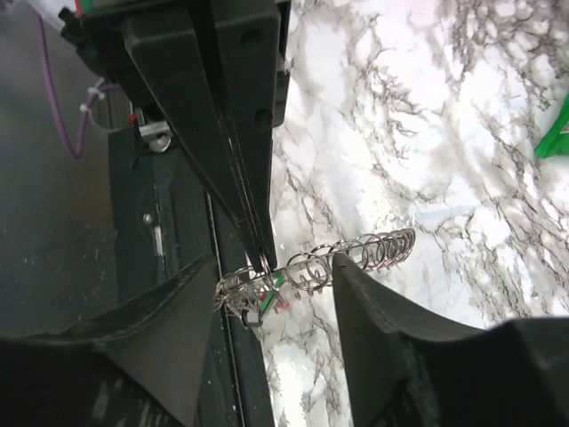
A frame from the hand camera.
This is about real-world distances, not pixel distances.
Operator: Quick check: how far is the spot at pixel (51, 70) from the spot at pixel (44, 43)? No need to be exact.
Robot: approximately 52 mm
Operator: Figure out whether the spot at pixel (44, 43) or the spot at pixel (383, 383) is nearer the camera.
Robot: the spot at pixel (383, 383)
Operator: Which of the spot at pixel (51, 70) and the spot at pixel (398, 136) is at the greater distance from the camera?
Robot: the spot at pixel (51, 70)
Operator: What distance separates the spot at pixel (97, 308) from the camera? No need to be exact.
Robot: approximately 415 mm
Operator: Camera distance of the spot at pixel (300, 354)? No need to be exact.
Robot: approximately 359 mm
Operator: Please estimate how far the spot at pixel (383, 383) lies from the spot at pixel (300, 354). No need to be exact.
Robot: approximately 307 mm
